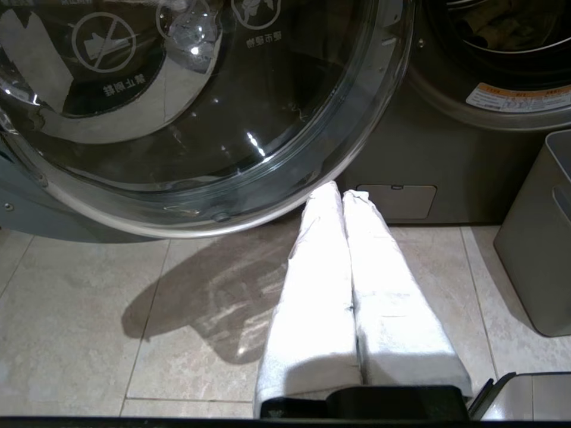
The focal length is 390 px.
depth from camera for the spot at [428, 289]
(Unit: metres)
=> 0.784 metres
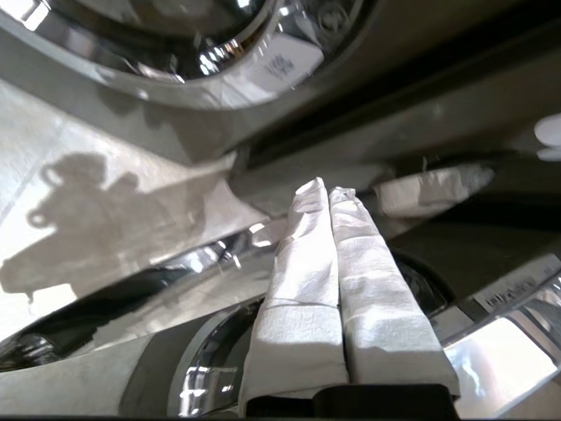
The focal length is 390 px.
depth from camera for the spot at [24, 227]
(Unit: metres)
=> 0.754 metres
